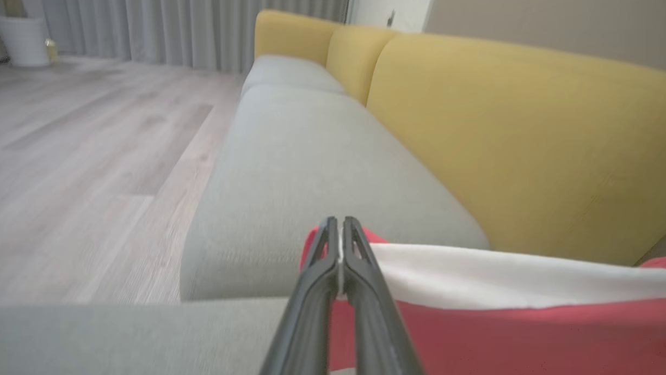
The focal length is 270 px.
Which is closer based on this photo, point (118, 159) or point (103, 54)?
point (118, 159)

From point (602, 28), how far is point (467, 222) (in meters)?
0.645

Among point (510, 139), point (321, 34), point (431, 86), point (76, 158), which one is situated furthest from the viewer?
point (321, 34)

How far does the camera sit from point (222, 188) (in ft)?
1.607

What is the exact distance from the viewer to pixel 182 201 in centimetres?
98.9

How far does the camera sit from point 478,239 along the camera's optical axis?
503 mm

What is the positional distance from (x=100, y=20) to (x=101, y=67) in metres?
0.669

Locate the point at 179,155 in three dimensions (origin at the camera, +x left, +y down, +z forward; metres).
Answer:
(0.734, -0.150, 1.281)

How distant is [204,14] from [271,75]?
2.145 metres

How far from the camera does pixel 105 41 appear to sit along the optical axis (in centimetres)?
281.0

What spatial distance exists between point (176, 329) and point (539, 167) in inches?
23.65

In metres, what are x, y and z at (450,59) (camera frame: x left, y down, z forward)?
(-0.343, -0.374, 0.778)

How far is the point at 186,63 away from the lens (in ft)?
10.069

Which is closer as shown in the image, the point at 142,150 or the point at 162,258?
the point at 162,258

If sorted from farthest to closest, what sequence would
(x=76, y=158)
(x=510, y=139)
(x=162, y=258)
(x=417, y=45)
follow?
(x=76, y=158) > (x=417, y=45) > (x=162, y=258) > (x=510, y=139)

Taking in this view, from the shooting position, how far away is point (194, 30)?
2.917m

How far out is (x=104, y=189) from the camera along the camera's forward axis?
97.0 cm

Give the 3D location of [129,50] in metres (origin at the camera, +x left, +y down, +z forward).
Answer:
(2.202, -1.483, 2.897)

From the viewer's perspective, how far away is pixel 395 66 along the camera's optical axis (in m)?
1.086

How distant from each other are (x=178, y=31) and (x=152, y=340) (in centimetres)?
356.9

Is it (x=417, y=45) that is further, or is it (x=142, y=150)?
(x=142, y=150)

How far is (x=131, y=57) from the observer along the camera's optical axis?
9.587ft

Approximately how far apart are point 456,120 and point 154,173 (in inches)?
45.48
